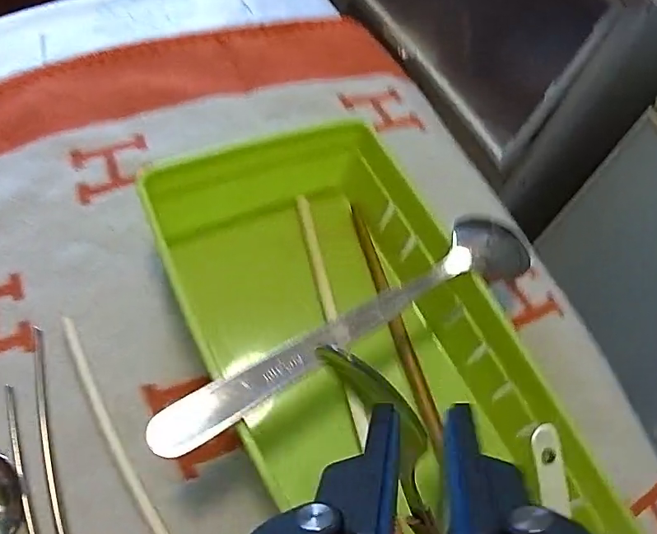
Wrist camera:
nearer the camera, pixel (406, 205) or pixel (559, 77) ... Pixel (406, 205).
depth of pixel (504, 41) ... 603 mm.
pixel (382, 203) distance from viewpoint ... 251 mm.
